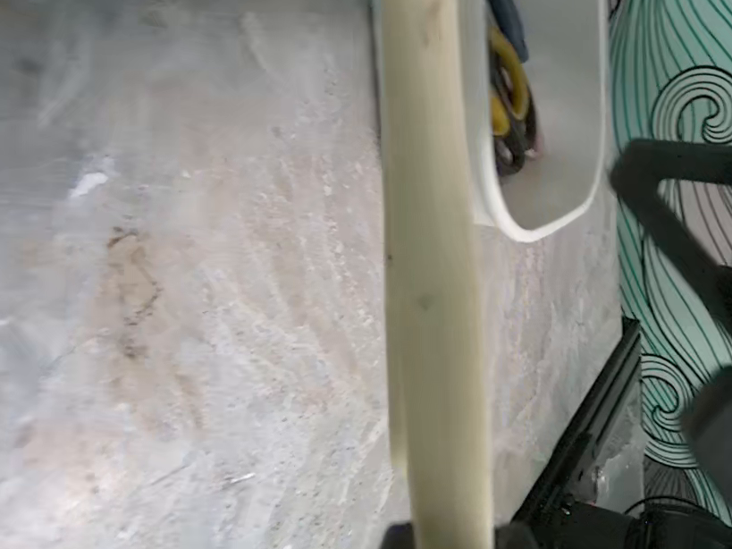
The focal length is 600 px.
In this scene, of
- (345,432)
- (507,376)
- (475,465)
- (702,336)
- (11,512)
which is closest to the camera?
(475,465)

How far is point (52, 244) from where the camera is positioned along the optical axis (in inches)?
7.18

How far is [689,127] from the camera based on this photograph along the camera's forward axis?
0.605 meters

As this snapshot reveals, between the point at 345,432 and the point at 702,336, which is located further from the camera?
the point at 702,336

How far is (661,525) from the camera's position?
1.381ft

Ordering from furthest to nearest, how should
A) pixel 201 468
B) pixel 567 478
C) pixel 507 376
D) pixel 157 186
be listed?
pixel 567 478
pixel 507 376
pixel 201 468
pixel 157 186

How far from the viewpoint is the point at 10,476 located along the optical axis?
0.596ft

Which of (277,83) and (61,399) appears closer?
(61,399)

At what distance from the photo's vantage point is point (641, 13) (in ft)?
1.950

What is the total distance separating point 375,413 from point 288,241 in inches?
3.92

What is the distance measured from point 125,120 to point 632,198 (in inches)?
6.36

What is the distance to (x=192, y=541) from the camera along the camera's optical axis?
22.8 centimetres

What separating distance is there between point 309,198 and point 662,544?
1.146ft

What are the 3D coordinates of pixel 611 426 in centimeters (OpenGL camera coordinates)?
(25.7, -14.7, -60.8)

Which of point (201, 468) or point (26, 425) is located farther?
point (201, 468)

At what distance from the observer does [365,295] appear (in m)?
0.291

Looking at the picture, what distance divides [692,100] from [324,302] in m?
0.526

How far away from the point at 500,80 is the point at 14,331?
0.751 feet

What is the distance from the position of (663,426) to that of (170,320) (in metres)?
0.697

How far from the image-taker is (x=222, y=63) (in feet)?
0.716

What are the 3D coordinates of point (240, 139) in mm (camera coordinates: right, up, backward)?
(-44, 47, -227)

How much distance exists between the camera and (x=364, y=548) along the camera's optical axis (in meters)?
0.304

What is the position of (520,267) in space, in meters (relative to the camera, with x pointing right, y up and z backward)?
(0.113, 0.005, -0.422)
